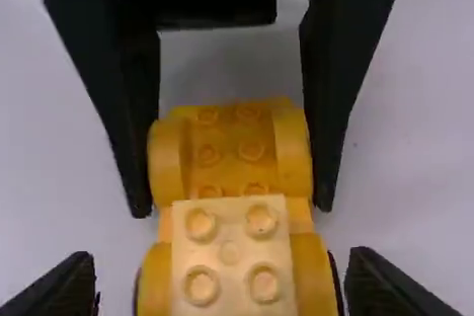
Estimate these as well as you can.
How far off is the pale yellow plastic block at (233,288) from the hand's fingertips?

Around 14 millimetres, I'd say.

